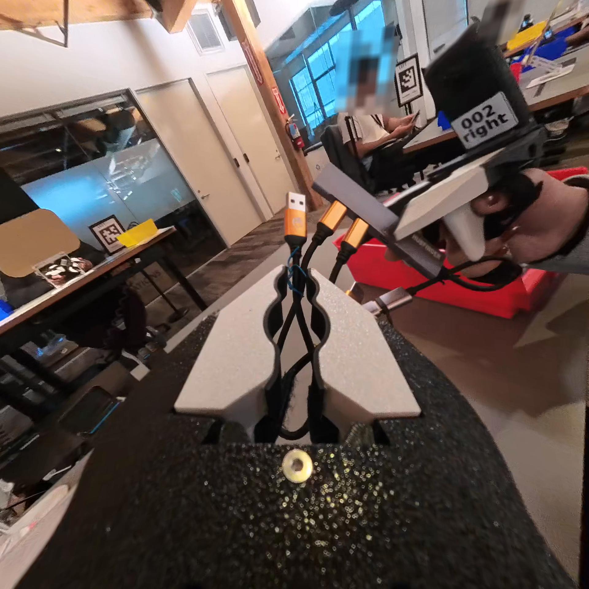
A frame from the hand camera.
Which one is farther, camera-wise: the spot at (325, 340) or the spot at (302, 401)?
The spot at (302, 401).
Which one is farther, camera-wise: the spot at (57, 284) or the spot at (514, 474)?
The spot at (57, 284).
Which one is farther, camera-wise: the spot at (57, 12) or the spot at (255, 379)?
The spot at (57, 12).
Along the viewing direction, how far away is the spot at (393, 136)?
Around 1.878 m.
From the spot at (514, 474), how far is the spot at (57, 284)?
Around 1.896 m.
